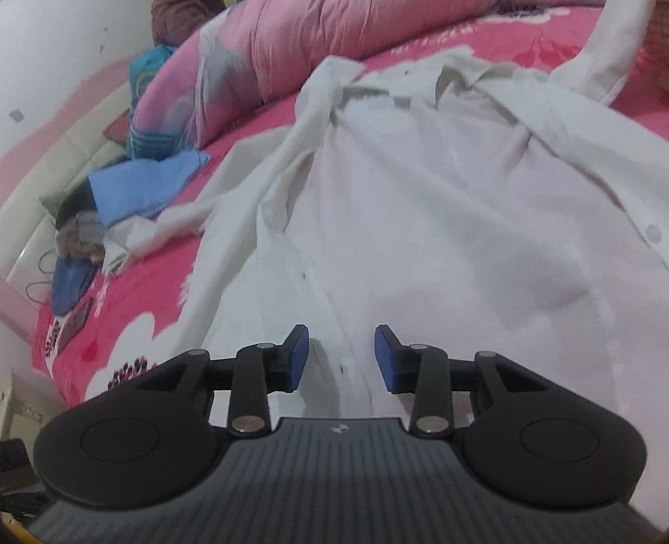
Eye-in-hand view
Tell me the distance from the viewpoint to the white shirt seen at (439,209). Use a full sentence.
Measured from the camera, the white shirt seen at (439,209) is 19.1 centimeters away.

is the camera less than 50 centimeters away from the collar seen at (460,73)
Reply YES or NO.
YES

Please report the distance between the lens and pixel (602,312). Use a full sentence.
The camera is separated from pixel (602,312) by 9.6 centimeters.

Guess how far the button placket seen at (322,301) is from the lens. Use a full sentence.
The distance from the camera to the button placket seen at (322,301) is 18.4 centimeters.

